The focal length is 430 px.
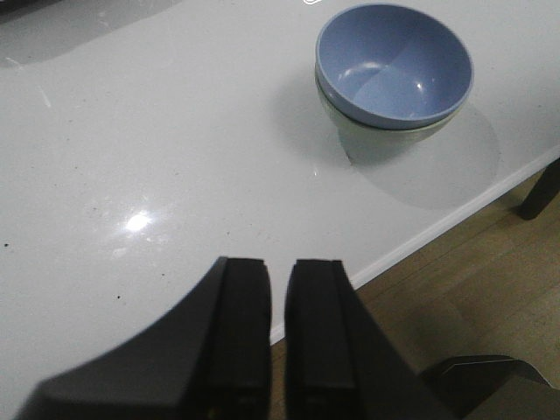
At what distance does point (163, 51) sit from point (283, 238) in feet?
0.862

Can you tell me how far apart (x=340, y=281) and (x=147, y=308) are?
0.893 ft

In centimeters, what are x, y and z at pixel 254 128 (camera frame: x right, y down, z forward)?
(-2.6, -6.1, 41.8)

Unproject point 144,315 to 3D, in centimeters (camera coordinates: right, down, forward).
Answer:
(-10.5, 9.7, 33.3)

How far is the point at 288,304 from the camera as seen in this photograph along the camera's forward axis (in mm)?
102

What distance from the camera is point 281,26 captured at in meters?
0.488

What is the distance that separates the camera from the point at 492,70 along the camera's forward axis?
439mm

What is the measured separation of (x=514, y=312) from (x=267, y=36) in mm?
940

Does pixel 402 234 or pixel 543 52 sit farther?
pixel 543 52

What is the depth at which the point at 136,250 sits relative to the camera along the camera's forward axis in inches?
14.21

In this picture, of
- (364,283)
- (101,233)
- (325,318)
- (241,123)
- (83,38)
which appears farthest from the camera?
(83,38)

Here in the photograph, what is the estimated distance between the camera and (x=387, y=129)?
0.346m

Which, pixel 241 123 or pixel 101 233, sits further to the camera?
pixel 241 123

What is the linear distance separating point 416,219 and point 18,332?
1.078ft

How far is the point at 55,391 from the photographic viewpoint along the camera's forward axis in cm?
6.1

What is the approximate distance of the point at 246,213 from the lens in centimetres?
37.4

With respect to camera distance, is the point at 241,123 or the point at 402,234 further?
the point at 241,123

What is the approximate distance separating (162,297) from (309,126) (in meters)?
0.205

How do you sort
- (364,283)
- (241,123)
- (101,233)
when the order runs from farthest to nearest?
(241,123)
(101,233)
(364,283)

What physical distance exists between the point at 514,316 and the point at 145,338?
3.838 ft

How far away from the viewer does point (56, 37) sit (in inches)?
19.60

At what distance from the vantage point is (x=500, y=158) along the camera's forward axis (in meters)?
0.388

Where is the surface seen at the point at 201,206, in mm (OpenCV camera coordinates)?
(-70, 15, 379)
